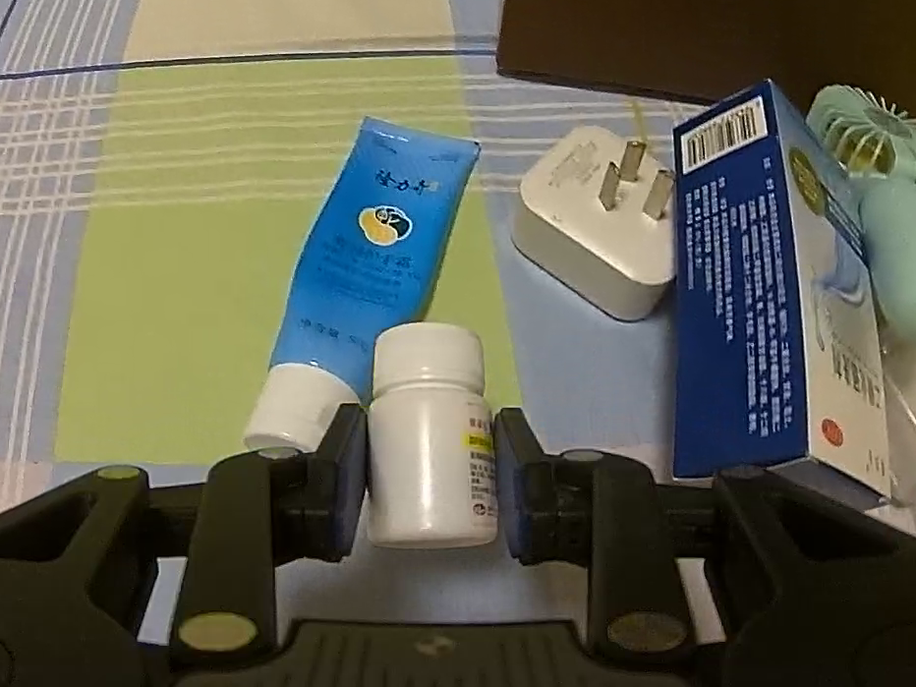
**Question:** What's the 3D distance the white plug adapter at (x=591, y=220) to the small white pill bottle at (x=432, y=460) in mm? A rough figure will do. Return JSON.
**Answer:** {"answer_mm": 116}

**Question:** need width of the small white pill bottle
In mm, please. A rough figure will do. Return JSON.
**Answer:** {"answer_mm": 24}

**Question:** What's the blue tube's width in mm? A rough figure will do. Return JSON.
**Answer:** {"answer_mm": 43}

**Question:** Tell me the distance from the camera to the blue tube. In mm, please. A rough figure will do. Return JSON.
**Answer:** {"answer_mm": 242}

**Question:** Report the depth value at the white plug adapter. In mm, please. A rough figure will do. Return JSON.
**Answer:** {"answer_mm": 229}

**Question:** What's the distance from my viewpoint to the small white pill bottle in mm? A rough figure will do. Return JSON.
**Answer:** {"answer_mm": 136}

